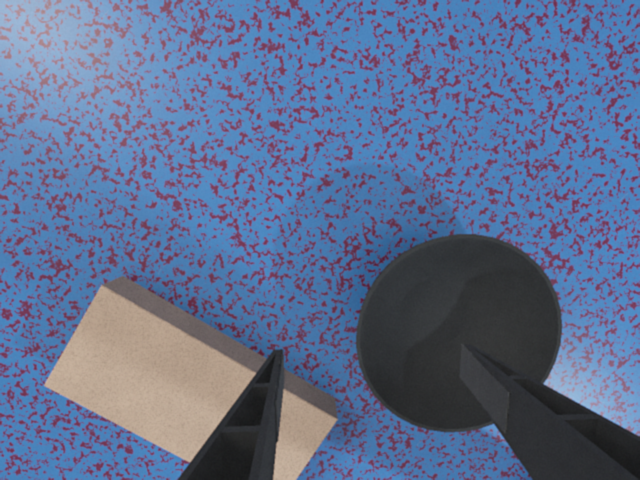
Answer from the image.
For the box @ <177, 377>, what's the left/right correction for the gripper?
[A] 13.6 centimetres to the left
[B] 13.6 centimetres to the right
[A] 13.6 centimetres to the left

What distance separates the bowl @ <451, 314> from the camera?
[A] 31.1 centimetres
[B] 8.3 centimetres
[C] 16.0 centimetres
[A] 31.1 centimetres

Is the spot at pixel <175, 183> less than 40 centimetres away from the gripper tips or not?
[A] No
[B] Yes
[B] Yes

